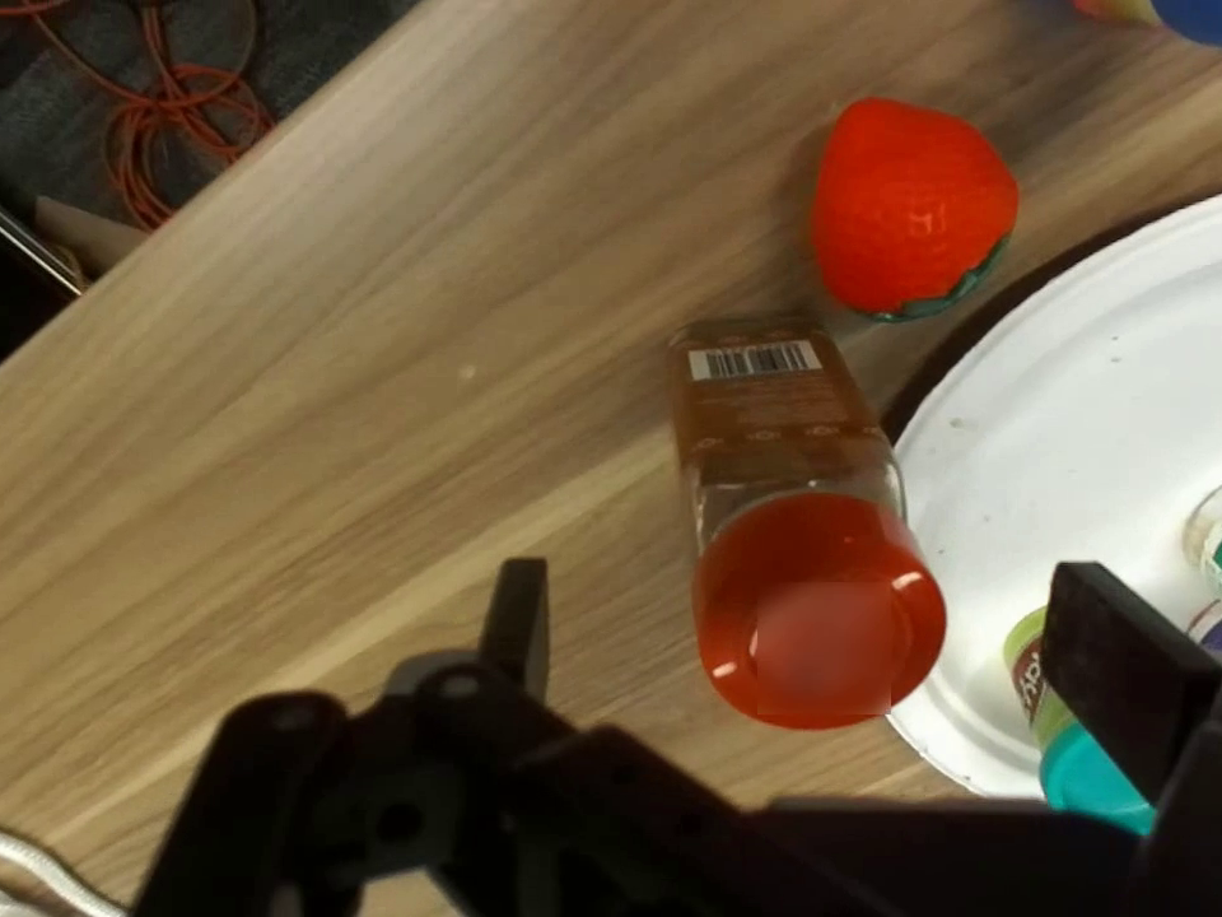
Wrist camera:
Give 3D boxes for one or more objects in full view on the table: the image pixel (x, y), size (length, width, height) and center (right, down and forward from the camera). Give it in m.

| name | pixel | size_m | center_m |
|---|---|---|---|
| bottle with red cap | [816, 604] | [0.042, 0.042, 0.109] | [0.036, 0.003, 0.207] |
| red plastic strawberry | [912, 208] | [0.041, 0.040, 0.042] | [0.064, -0.058, 0.211] |

